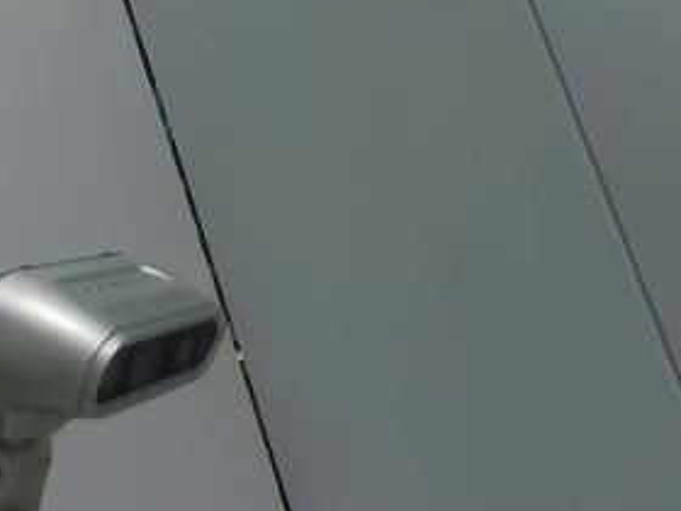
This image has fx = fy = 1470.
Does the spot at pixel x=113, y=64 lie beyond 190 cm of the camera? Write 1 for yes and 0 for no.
0
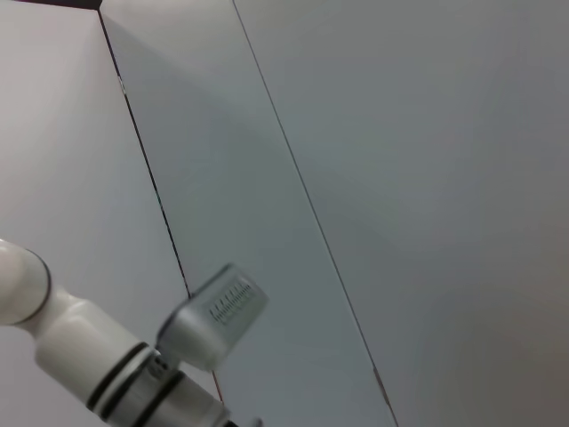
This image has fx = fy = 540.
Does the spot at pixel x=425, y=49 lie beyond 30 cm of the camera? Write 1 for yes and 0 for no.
1
